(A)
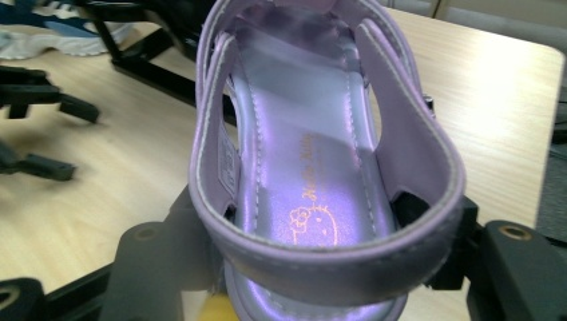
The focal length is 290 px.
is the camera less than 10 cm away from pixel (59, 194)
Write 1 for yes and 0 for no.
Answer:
0
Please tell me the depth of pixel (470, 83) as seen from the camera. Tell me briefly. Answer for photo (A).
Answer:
Around 35.5 cm.
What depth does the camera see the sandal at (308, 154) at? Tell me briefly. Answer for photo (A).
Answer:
Depth: 10.2 cm.
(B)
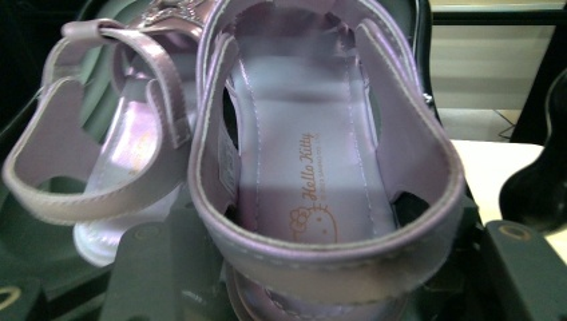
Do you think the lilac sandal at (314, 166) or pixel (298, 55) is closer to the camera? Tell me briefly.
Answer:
Looks like the lilac sandal at (314, 166).
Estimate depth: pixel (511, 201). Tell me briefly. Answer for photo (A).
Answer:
25.6 cm from the camera.
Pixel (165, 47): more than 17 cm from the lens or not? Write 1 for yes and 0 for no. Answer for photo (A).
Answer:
1
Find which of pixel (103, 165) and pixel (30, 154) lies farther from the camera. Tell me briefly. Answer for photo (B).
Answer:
I think pixel (103, 165).
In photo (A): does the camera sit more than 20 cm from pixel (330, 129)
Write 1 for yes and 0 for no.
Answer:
0
